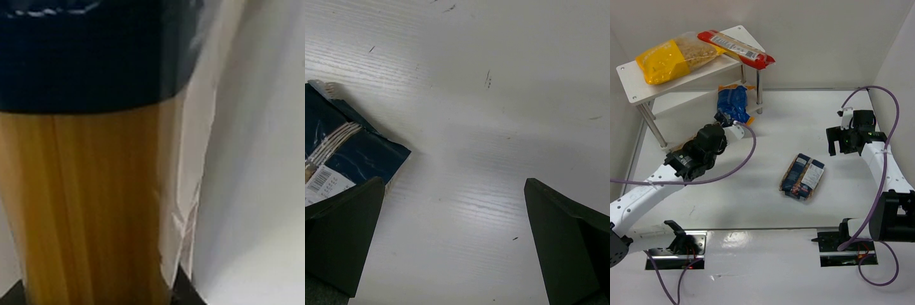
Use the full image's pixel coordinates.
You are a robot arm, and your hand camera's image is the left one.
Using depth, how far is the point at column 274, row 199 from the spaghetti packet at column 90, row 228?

approx. 32.1 cm

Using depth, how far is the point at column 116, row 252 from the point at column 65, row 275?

approx. 0.9 cm

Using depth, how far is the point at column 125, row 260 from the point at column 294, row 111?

approx. 31.0 cm

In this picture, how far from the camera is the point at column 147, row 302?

approx. 9.5 cm

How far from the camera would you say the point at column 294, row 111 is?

approx. 37.9 cm

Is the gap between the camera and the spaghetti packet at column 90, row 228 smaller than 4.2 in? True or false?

true

